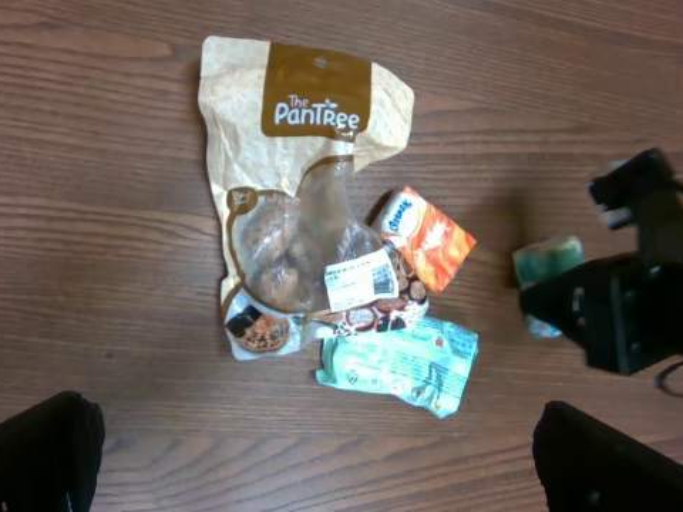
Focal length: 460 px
(1) If the picture were rotated 270 degrees clockwise, would the tan Pantree pouch at (306,108) appear below or above the orange packet at (433,242)?
Solution: below
(2) Sliding the orange packet at (433,242) toward the tan Pantree pouch at (306,108)? Push it left or right, as the camera sees it?
Solution: left
(3) Were the photo printed and hung upside down on a wall, which of the tan Pantree pouch at (306,108) or the light-green packet at (407,363) would be seen nearer the floor?
Solution: the tan Pantree pouch
